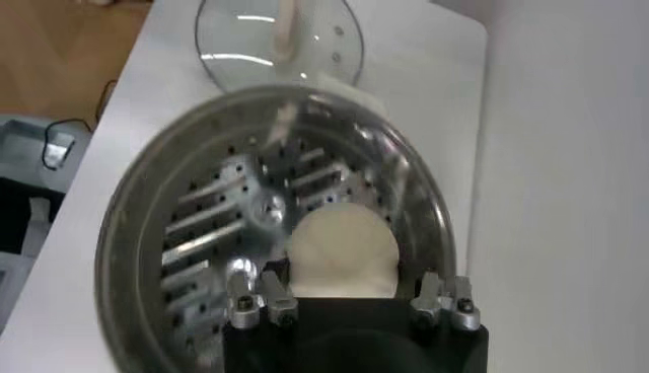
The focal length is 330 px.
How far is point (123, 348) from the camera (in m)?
0.236
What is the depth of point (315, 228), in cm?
23.3
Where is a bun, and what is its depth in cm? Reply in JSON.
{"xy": [341, 253], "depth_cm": 22.0}
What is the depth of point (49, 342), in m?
0.403
